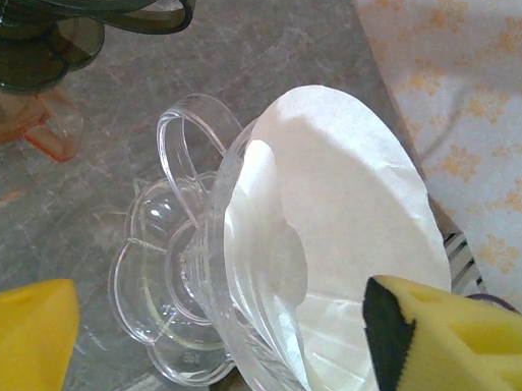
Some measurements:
Straight-line range from the fingertips to the white paper coffee filter @ <342, 210>: 89 mm.
